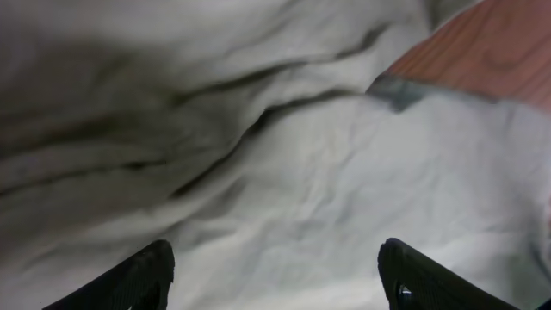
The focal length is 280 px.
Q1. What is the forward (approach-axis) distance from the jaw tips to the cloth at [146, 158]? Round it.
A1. 7 cm ahead.

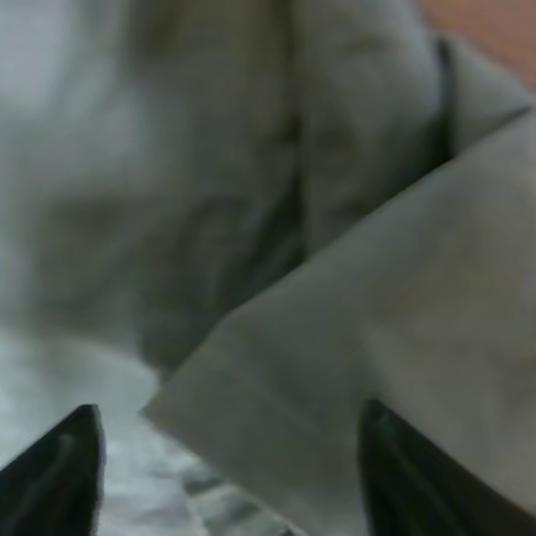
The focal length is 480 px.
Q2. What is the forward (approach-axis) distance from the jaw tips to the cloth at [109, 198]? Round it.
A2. 5 cm ahead.

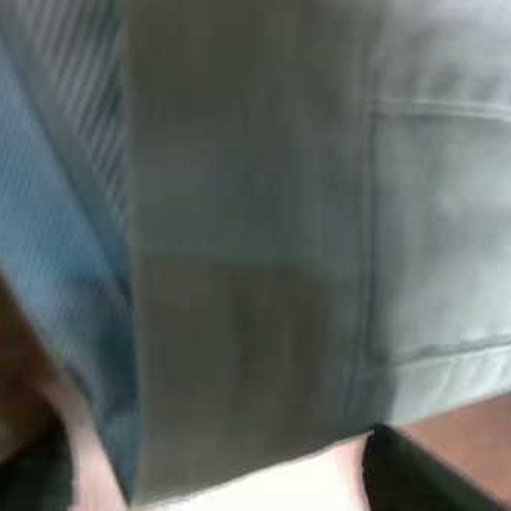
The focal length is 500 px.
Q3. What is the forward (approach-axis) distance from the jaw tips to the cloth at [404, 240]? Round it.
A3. 2 cm ahead.

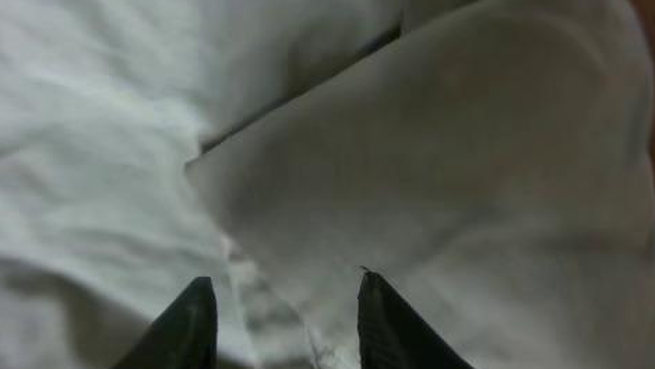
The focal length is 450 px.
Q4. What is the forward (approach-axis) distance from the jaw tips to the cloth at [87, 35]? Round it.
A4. 7 cm ahead.

